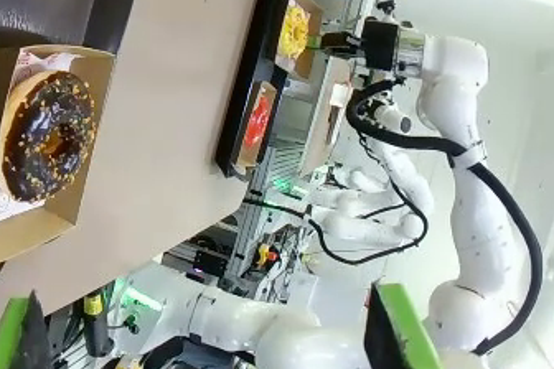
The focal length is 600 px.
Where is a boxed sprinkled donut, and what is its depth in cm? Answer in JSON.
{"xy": [40, 93], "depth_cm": 37.2}
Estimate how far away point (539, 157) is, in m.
4.075
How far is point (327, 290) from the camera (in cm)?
305.0
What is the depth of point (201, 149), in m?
0.862
